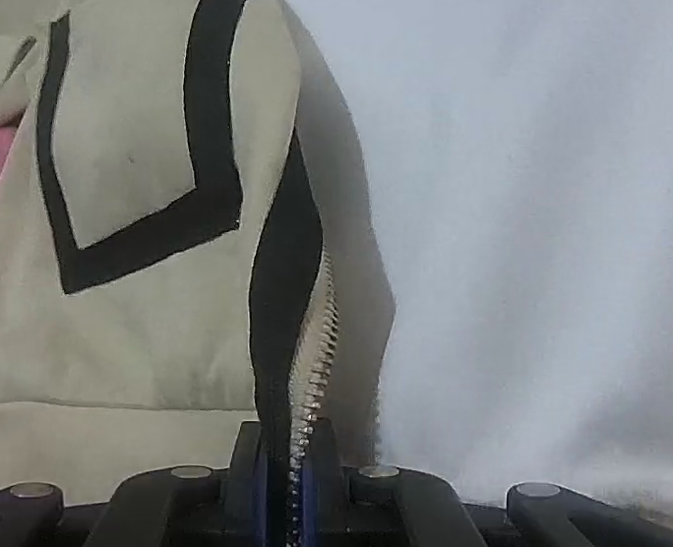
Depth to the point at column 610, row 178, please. 5.7 inches
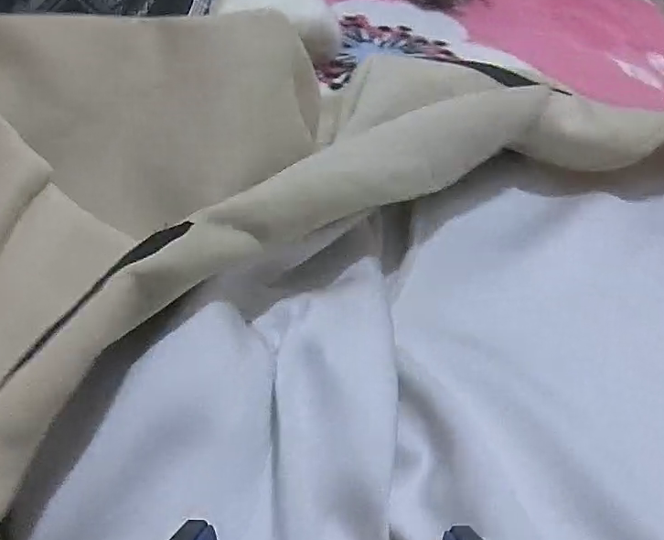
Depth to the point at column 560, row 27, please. 23.0 inches
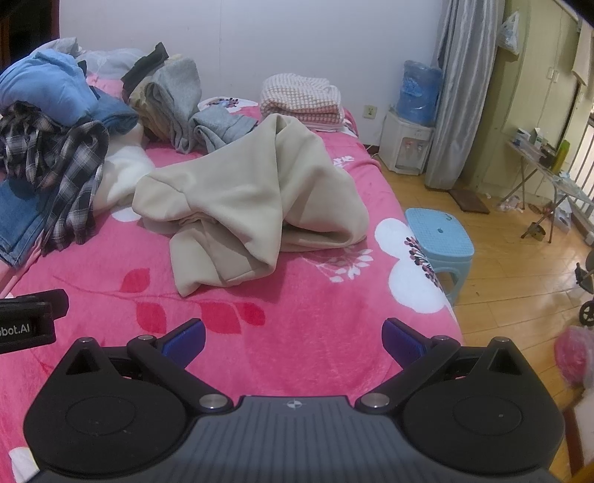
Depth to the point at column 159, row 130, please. 23.9 inches
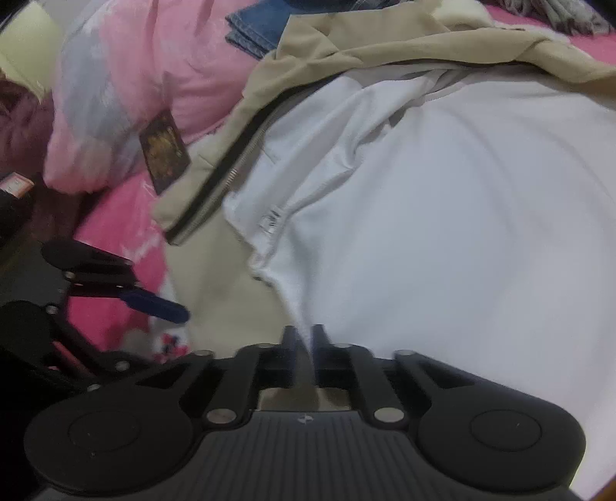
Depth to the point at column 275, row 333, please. 7.3 inches
